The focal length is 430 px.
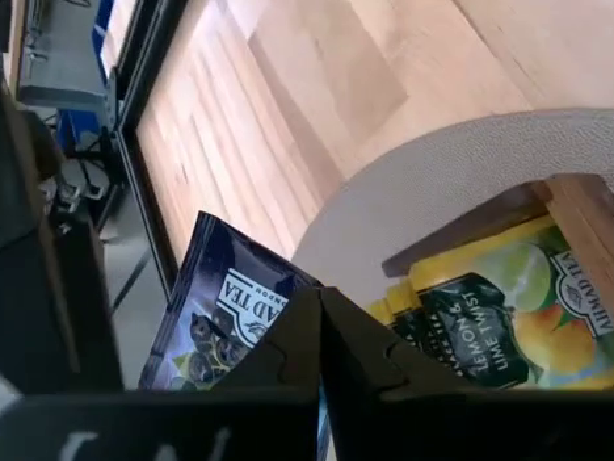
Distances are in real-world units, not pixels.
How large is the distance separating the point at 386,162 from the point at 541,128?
3.36 inches

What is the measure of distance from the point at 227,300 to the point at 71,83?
3213 mm

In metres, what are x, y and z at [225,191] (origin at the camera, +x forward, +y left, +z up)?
(0.399, 0.078, 0.037)

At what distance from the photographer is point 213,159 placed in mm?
411

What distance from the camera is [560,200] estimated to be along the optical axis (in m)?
0.147

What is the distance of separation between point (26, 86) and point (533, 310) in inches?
111.30

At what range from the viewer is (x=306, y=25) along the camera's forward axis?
30.1cm

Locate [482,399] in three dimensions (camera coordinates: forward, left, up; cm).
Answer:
(3.6, -1.5, -1.4)

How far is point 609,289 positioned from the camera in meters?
0.139

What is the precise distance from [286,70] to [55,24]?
13.496 ft

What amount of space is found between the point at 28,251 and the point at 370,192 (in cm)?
20.3

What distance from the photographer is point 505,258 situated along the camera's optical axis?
0.163 meters

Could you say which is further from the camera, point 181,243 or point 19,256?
point 181,243

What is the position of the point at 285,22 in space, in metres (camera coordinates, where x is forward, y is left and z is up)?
(0.317, 0.017, 0.155)

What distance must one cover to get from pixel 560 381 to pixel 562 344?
0.013 metres

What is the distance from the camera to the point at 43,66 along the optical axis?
12.634ft

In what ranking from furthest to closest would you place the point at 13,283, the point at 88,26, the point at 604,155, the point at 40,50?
1. the point at 40,50
2. the point at 88,26
3. the point at 604,155
4. the point at 13,283

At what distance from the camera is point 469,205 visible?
0.731 feet

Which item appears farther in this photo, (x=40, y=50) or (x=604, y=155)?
(x=40, y=50)

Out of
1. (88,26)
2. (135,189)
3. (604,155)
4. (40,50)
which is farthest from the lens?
(40,50)

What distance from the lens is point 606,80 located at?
17.8 centimetres

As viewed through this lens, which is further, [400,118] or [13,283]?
[400,118]

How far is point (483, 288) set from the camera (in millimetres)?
162
